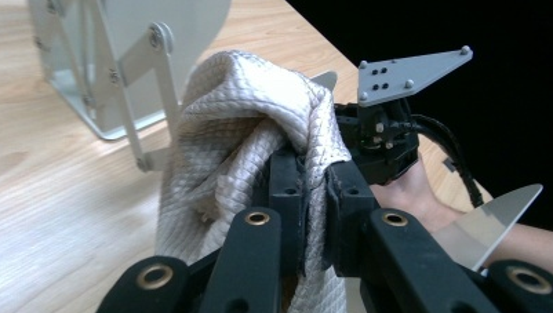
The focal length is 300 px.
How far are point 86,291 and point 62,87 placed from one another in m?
0.172

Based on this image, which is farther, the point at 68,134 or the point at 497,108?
the point at 497,108

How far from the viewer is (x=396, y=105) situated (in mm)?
228

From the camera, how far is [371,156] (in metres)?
0.254

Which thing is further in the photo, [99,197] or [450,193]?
[450,193]

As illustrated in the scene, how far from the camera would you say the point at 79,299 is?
0.186 metres

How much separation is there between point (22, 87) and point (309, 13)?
1.846 feet

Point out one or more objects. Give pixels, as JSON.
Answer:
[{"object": "white quilted cloth", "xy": [242, 127]}]

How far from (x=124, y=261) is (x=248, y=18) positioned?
0.383 metres

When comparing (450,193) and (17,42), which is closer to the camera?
(17,42)

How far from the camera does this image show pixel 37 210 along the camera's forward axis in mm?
203

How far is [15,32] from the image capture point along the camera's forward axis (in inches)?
10.72

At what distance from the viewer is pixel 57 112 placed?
9.71 inches

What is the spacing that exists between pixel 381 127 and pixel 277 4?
388mm

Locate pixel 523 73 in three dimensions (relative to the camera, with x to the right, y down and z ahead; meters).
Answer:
(0.470, -0.158, 0.561)

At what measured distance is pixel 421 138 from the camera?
1.566 ft

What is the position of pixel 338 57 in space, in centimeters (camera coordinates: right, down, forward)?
(10.6, -17.0, 51.0)

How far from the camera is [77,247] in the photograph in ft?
0.658
